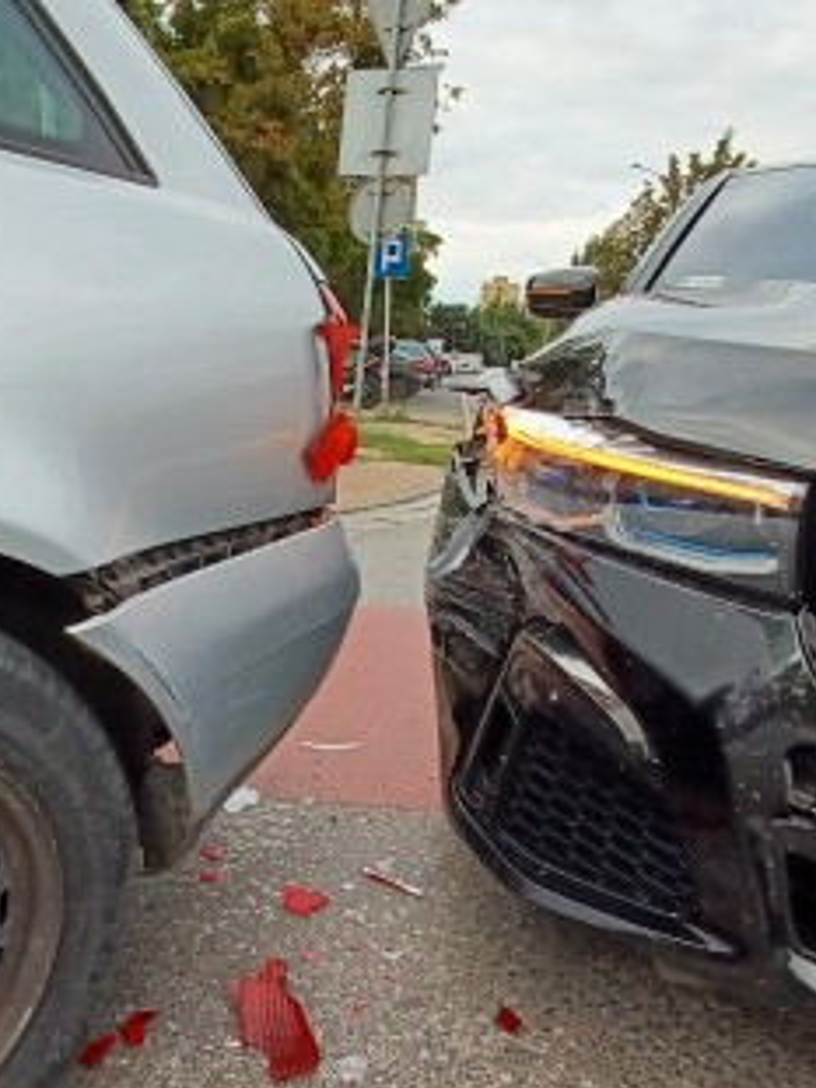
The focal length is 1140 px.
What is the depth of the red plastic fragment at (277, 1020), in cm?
174.7
